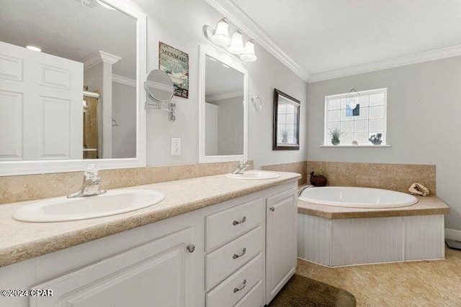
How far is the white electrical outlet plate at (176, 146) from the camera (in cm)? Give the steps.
Edges: (175, 137), (175, 155)
True size ≈ 12.7 cm
Size in the image = 155 - 137 = 18 px
Focal length ≈ 220 px
Depth = focal length · true size / size in the image = 220 · 12.7 / 18 = 155.2 cm
